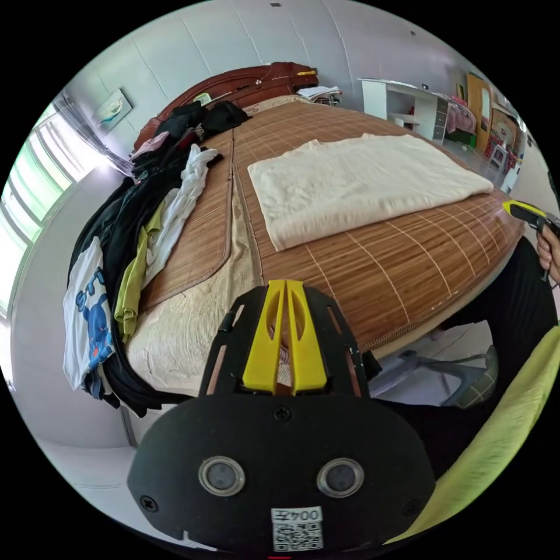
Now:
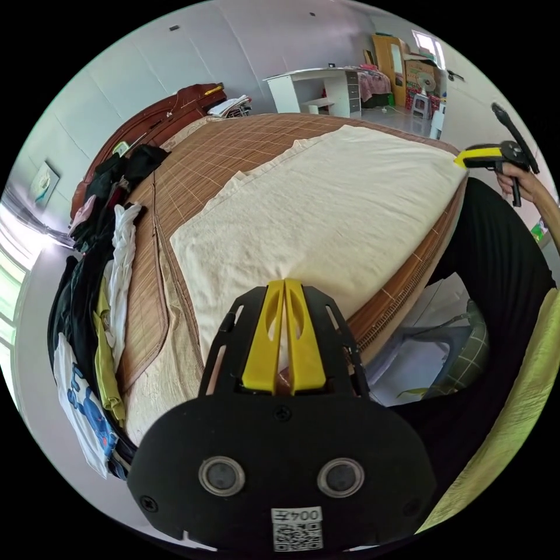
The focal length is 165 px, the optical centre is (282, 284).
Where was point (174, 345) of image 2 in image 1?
[232, 273]
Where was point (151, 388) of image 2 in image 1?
[186, 308]
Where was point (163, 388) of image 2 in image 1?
[204, 309]
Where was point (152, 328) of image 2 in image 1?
[207, 255]
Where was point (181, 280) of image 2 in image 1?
[254, 222]
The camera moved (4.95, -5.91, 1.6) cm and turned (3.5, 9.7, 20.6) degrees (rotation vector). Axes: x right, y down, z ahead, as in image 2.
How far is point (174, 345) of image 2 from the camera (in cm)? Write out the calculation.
Same point in image 1: (232, 273)
Lens distortion: too large to triangulate
Estimated depth ≈ 20.3 cm
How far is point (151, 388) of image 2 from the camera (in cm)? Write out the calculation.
Same point in image 1: (186, 308)
Lens distortion: too large to triangulate
Estimated depth ≈ 17.7 cm
